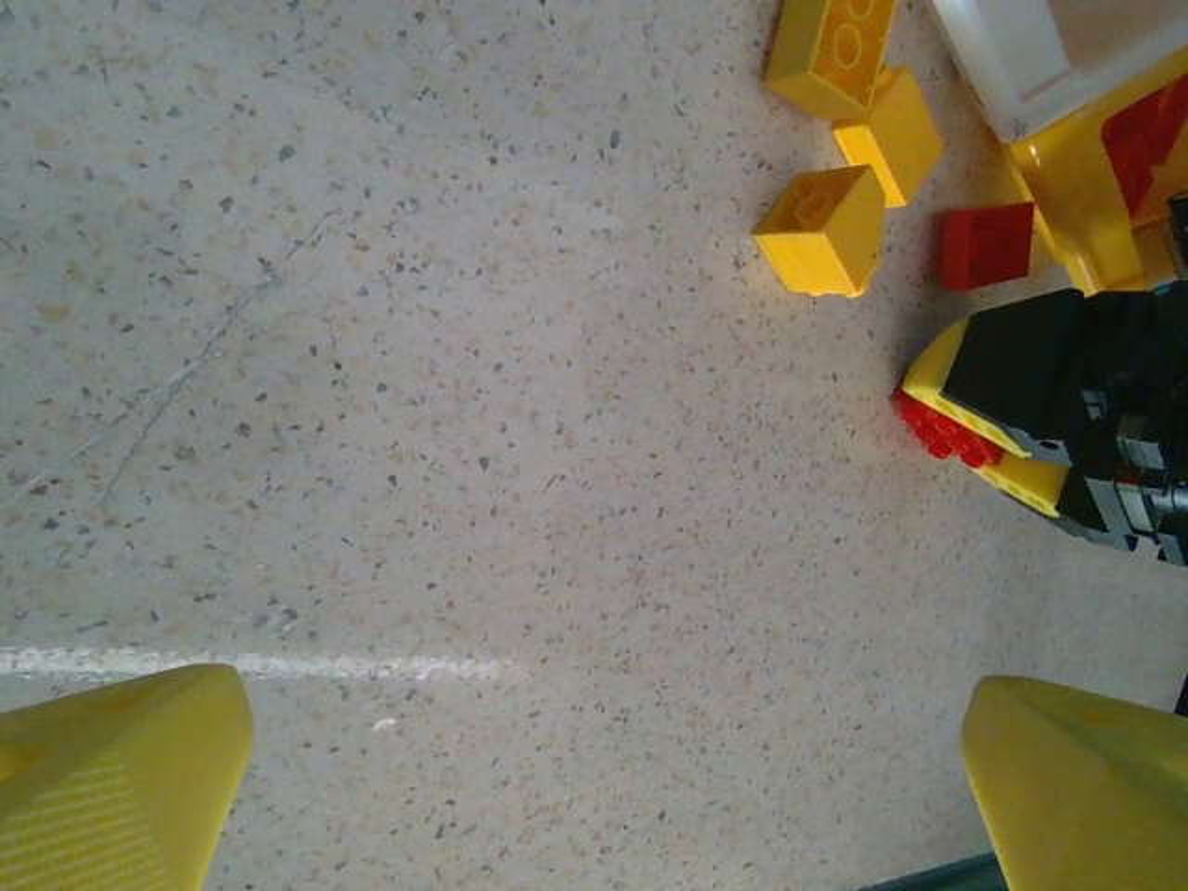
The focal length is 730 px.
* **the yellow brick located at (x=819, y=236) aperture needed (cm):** 4
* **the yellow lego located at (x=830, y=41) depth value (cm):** 23
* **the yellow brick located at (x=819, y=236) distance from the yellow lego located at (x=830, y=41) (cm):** 6
